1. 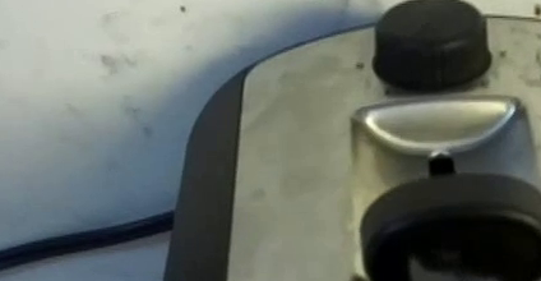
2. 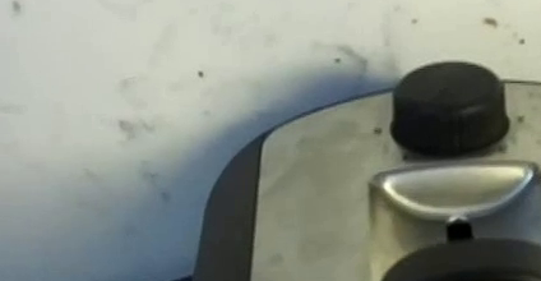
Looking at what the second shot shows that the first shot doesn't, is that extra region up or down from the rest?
Up

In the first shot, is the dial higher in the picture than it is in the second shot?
Yes

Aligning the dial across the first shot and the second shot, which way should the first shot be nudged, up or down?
Down

